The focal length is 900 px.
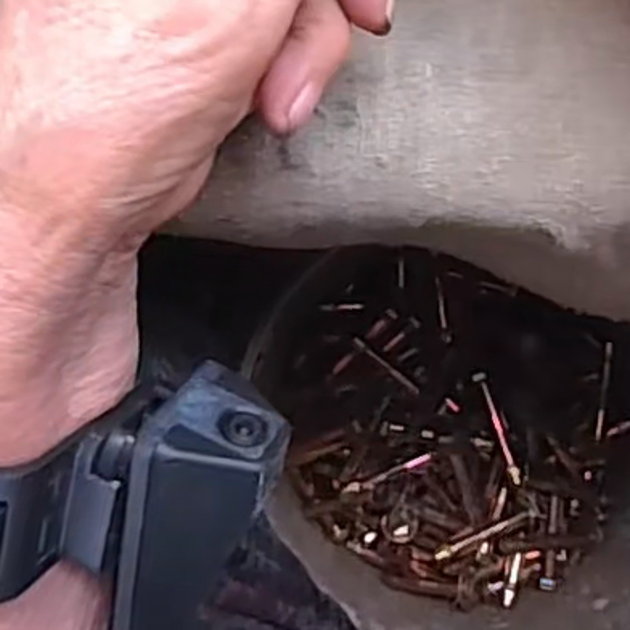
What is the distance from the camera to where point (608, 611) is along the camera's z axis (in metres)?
0.527

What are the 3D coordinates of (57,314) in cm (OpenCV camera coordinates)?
(-5.1, -0.1, 17.8)

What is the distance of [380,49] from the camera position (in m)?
0.206

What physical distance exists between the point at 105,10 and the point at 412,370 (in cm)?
45.2

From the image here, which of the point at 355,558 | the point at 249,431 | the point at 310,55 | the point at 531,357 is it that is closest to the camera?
the point at 310,55

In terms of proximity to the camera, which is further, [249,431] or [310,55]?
[249,431]

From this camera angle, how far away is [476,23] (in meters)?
0.204

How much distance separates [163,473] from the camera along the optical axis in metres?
0.199

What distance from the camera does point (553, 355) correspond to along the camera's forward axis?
22.05 inches

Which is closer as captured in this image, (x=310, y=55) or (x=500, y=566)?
(x=310, y=55)

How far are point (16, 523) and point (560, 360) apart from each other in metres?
0.421

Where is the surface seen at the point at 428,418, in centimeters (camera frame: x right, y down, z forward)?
(6.8, 6.0, 56.1)

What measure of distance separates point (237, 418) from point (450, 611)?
0.430 metres

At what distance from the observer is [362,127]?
209mm

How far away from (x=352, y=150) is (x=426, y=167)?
0.018 metres

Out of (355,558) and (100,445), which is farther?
(355,558)

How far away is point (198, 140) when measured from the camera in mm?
157

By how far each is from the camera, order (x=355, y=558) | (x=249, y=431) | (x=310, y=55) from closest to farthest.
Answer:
(x=310, y=55) < (x=249, y=431) < (x=355, y=558)

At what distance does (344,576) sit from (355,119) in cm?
42.7

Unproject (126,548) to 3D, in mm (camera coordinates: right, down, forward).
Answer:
(-43, 52, 217)

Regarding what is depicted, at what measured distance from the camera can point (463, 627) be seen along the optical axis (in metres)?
0.575

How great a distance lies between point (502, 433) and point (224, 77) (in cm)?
44.4

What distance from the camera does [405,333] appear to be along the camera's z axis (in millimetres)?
573
